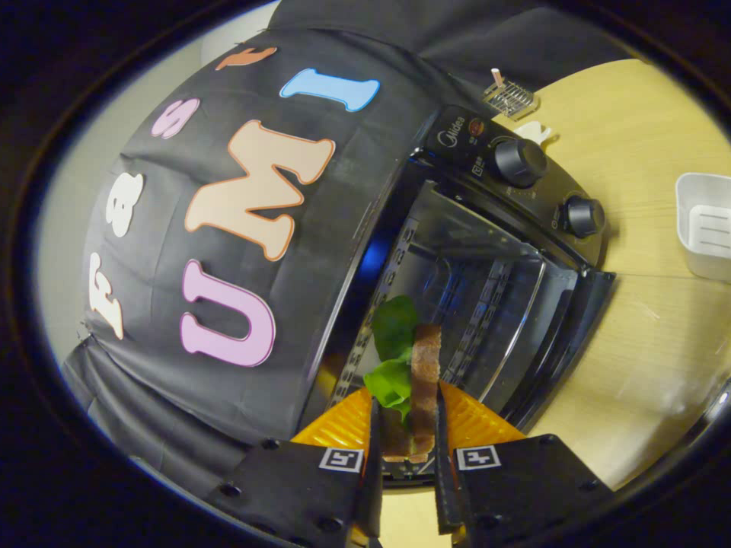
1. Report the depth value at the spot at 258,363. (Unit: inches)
About 25 inches from the camera.
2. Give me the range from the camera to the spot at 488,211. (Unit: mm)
Estimated at 127 millimetres.
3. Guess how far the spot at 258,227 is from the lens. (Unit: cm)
Around 58 centimetres.
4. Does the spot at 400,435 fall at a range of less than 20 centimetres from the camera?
Yes.
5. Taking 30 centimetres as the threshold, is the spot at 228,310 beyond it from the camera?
Yes.
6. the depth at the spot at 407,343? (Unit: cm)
The spot at 407,343 sits about 12 centimetres away.
